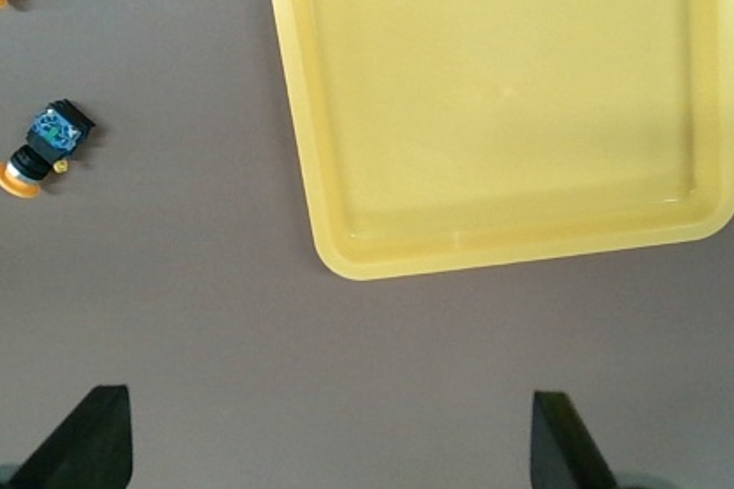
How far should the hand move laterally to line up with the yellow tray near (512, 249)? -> 4.6 in right or so.
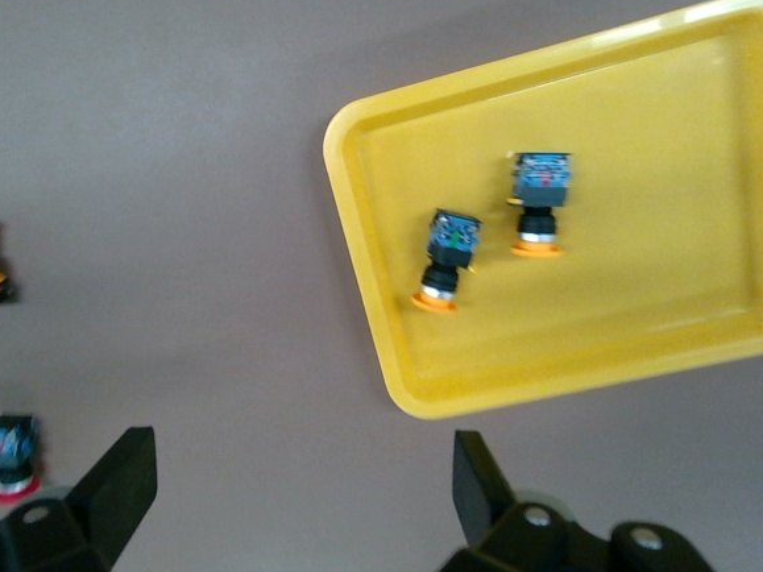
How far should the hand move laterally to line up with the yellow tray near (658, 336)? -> 10.8 in right or so.
